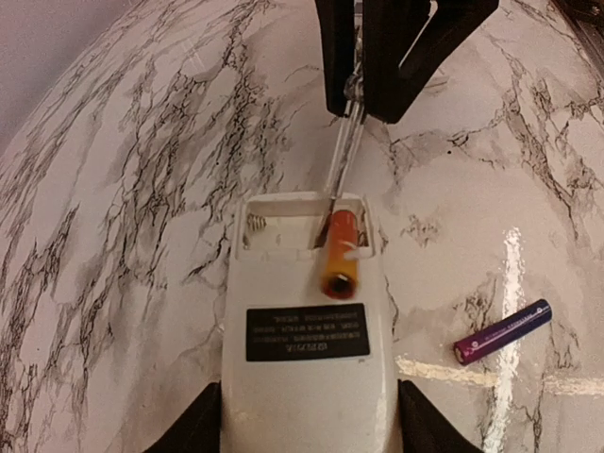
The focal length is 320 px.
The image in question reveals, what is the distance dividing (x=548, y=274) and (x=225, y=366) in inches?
5.33

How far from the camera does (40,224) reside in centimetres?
20.6

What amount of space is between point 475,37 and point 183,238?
0.255 meters

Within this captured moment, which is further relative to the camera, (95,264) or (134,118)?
(134,118)

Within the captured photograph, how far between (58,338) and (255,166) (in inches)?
6.56

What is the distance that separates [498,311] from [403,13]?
11.5 cm

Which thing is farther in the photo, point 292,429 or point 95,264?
point 95,264

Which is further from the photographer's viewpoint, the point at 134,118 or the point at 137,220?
the point at 134,118

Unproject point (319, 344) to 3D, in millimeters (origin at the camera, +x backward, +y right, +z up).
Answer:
(-91, 3, -33)

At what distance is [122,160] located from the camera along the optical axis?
0.687 ft

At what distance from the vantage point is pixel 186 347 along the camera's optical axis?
13.4cm

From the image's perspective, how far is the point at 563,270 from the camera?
111 millimetres

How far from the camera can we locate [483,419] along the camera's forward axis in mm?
95

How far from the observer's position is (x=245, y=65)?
0.746ft

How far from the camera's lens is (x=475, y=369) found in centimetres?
10.5

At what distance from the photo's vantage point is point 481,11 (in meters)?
0.089

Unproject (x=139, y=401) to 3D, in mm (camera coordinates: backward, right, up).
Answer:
(-126, -82, -82)
